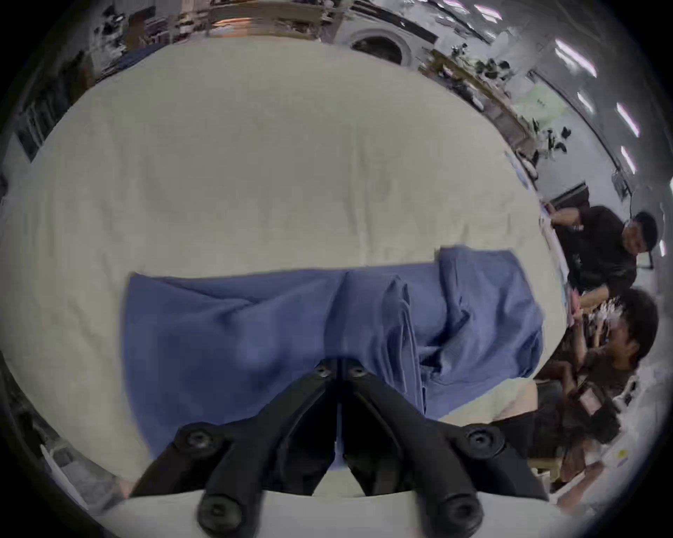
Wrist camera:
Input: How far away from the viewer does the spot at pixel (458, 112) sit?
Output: 45.0 centimeters
